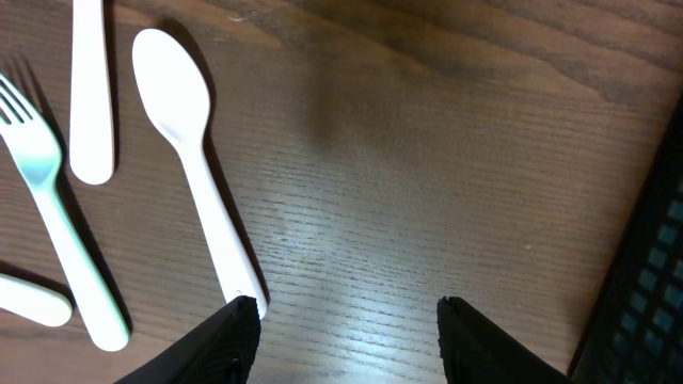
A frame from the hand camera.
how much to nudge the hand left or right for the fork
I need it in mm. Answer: left 163 mm
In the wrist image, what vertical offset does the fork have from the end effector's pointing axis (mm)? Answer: up 22 mm
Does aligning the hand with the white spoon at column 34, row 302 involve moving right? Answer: no
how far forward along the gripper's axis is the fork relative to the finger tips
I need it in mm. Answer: about 101 mm
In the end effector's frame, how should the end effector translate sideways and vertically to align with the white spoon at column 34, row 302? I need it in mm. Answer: left 180 mm and down 73 mm
